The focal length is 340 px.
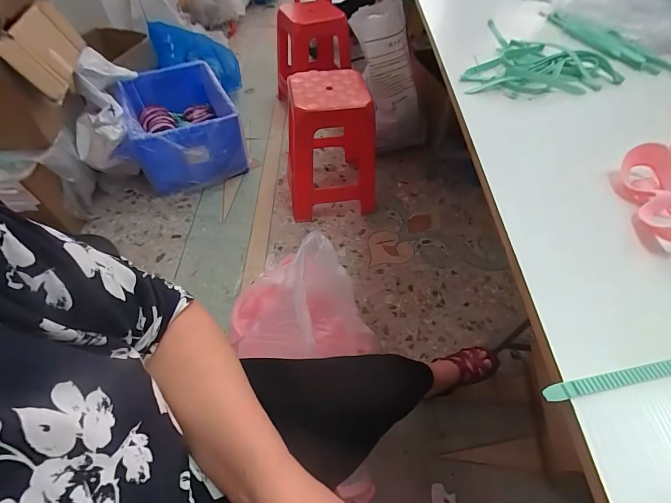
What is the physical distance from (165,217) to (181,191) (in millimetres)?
148

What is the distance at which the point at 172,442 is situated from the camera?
0.25m

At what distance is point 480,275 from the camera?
1.25m

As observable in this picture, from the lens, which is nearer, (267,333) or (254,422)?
(254,422)

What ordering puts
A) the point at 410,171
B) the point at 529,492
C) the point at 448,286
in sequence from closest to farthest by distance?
the point at 529,492 → the point at 448,286 → the point at 410,171

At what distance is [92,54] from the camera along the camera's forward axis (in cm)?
141.2

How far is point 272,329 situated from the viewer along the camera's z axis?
88.6 cm

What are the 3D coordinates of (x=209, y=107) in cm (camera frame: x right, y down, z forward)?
(-60.1, -68.7, 160.2)

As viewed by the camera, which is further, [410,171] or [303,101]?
[410,171]

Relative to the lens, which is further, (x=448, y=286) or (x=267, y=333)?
(x=448, y=286)

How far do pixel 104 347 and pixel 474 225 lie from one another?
1.41 m

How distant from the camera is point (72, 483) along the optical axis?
0.572ft

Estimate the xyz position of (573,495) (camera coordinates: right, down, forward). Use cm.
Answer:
(56.9, 58.4, 80.2)

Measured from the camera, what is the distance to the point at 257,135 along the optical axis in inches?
67.10

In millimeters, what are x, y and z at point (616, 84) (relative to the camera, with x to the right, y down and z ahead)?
(494, -294, 589)

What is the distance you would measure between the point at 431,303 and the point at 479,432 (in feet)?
1.32

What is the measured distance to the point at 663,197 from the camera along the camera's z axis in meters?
0.38

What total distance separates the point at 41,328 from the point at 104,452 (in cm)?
8.1

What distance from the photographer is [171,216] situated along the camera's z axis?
1368 mm

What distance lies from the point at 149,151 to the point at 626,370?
144.0cm

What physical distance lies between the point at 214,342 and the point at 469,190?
4.735 feet

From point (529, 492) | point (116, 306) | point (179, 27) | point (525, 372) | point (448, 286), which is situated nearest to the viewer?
point (116, 306)

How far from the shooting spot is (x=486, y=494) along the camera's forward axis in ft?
2.76
